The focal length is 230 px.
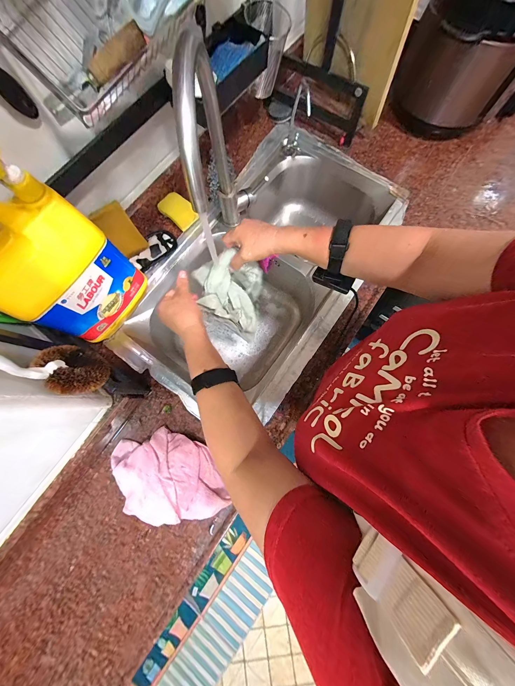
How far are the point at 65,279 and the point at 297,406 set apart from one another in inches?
18.54

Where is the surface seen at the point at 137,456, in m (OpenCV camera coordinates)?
(-0.238, 0.226, 0.455)

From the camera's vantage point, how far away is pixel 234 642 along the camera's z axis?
3.299 feet

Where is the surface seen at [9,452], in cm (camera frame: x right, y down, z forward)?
(-36.1, 16.0, 33.5)

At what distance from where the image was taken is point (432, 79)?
24.15 inches

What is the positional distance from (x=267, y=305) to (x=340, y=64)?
23.72 inches

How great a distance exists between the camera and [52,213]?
1.076 ft

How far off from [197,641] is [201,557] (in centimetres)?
110.1

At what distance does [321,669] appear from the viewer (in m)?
0.144

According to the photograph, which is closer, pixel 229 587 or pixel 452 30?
pixel 452 30

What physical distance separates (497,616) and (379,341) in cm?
21.8

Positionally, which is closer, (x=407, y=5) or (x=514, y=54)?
(x=407, y=5)

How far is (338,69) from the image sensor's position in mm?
549

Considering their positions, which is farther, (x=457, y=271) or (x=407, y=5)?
(x=407, y=5)

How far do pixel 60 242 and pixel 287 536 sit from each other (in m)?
0.470

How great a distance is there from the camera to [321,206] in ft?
2.539

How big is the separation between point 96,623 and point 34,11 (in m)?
0.935

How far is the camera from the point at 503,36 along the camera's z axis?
0.471m

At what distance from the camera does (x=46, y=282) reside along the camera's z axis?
0.350 m

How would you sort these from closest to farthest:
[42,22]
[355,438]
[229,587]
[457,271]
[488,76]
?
[355,438]
[457,271]
[42,22]
[488,76]
[229,587]

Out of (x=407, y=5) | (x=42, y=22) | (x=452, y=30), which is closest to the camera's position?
(x=42, y=22)

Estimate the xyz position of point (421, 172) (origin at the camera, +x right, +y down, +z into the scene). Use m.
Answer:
(0.452, -0.471, 0.632)

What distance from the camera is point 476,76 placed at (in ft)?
1.859
